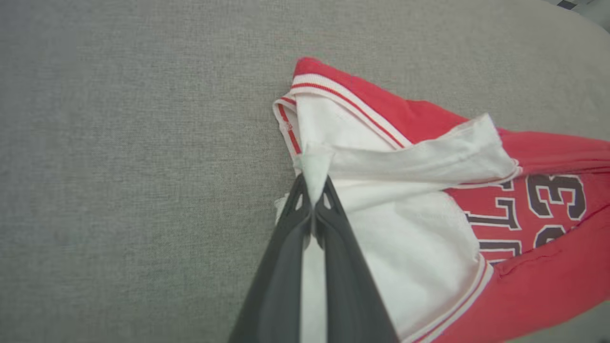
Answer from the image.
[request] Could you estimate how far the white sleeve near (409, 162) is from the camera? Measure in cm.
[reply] Approximately 14.1 cm.
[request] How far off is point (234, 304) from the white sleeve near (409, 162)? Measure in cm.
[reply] It's about 13.4 cm.
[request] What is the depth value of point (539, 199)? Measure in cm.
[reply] 20.0 cm from the camera.
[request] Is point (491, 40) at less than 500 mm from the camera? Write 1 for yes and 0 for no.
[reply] 1
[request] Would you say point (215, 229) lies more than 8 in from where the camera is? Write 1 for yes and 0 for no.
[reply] 0
